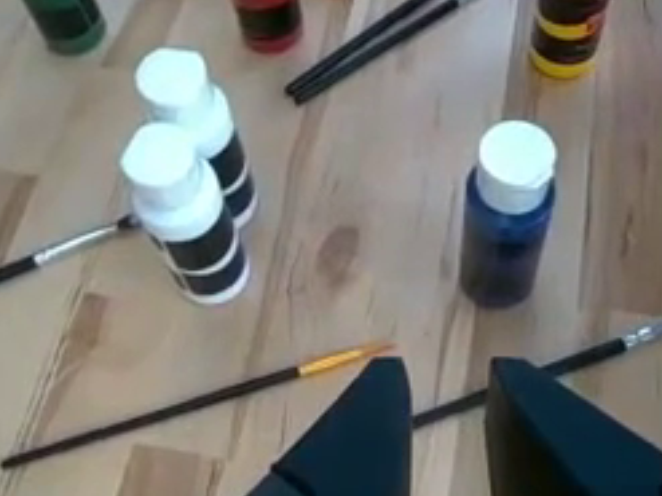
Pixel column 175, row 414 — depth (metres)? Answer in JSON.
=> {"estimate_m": 0.367}
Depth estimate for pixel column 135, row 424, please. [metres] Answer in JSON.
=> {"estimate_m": 0.365}
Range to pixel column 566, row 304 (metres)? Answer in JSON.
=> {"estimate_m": 0.373}
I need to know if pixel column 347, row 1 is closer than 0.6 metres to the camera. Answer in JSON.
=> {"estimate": true}
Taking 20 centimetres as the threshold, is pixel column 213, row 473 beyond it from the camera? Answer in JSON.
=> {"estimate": true}
